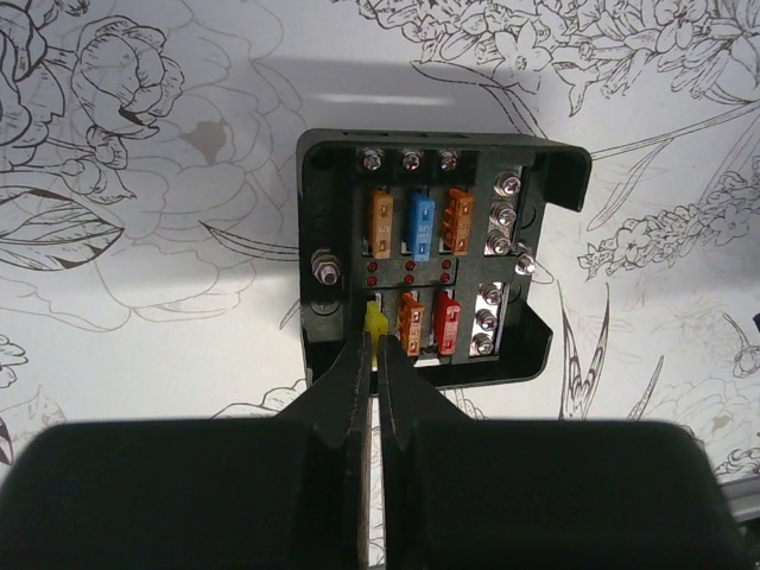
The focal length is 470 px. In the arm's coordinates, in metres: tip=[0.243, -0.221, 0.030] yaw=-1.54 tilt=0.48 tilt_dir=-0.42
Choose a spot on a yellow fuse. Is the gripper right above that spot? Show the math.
Yellow fuse: at (375, 321)
Going straight down, the gripper lands at: (357, 333)
Gap right in the picture ≈ 0.004 m
Gap up in the picture ≈ 0.009 m
Picture right, in the arm's axes = (cos(yaw), sin(yaw)) = (cos(-1.54), sin(-1.54)) = (0.031, -1.000)
Picture up, in the arm's axes = (-sin(yaw), cos(yaw)) = (1.000, 0.031)
Move = gap right * picture right + gap up * picture up = 0.004 * (0.031, -1.000) + 0.009 * (1.000, 0.031) = (0.009, -0.004) m
New position = tip + move = (0.243, -0.221) + (0.009, -0.004) = (0.252, -0.225) m
Distance to move = sqrt(0.009^2 + (-0.004)^2) = 0.010 m
Lined up (within 0.02 m)? 0.010 < 0.02, so yes
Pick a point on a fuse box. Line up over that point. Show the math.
Fuse box: at (420, 222)
Going straight down, the gripper lands at: (357, 333)
Gap right in the picture ≈ 0.019 m
Gap up in the picture ≈ 0.038 m
Picture right, in the arm's axes = (cos(yaw), sin(yaw)) = (cos(-1.54), sin(-1.54)) = (0.031, -1.000)
Picture up, in the arm's axes = (-sin(yaw), cos(yaw)) = (1.000, 0.031)
Move = gap right * picture right + gap up * picture up = 0.019 * (0.031, -1.000) + 0.038 * (1.000, 0.031) = (0.039, -0.018) m
New position = tip + move = (0.243, -0.221) + (0.039, -0.018) = (0.282, -0.239) m
Distance to move = sqrt(0.039^2 + (-0.018)^2) = 0.043 m
Lined up before moving (within 0.02 m)? 0.043 >= 0.02, so no
